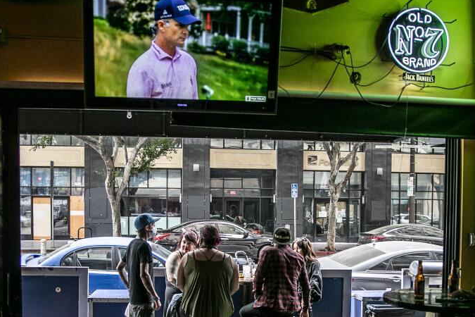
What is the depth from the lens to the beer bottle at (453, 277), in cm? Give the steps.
Edge pixels: (454, 261), (452, 293)
Actual span across the line of sight ≈ 23.2 cm
Span in pixels = √((454 − 452)² + (293 − 261)²) = 32 px
Focal length ≈ 550 px
Depth = focal length × actual span ÷ span in pixels = 550 × 23.2 ÷ 32 = 398.8 cm
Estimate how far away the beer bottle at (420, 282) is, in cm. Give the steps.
Edge pixels: (419, 260), (419, 299)
Actual span across the line of sight ≈ 26.9 cm
Span in pixels = 299 − 260 = 39 px
Depth = focal length × actual span ÷ span in pixels = 550 × 26.9 ÷ 39 = 379.4 cm
